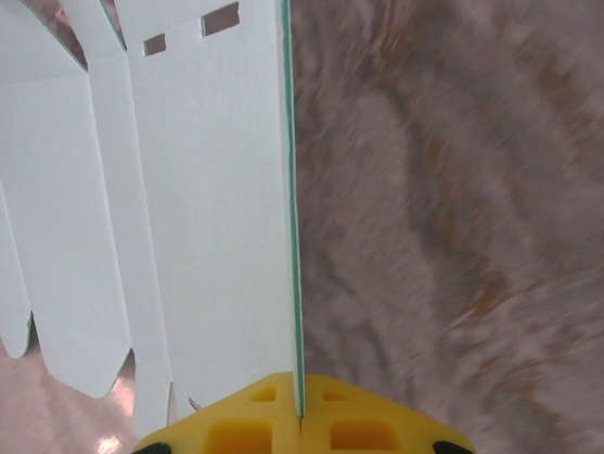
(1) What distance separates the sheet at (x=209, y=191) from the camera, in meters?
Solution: Around 0.131 meters.
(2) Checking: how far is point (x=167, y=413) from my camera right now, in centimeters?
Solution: Depth: 19.7 centimeters.
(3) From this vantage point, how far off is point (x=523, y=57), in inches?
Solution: Close to 11.6 inches.
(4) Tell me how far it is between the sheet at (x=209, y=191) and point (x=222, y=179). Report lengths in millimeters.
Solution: It comes to 9 millimeters.
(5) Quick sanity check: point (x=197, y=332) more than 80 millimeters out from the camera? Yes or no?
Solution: Yes.
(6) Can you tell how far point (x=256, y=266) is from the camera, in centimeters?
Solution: Point (x=256, y=266) sits about 12.0 centimeters away.
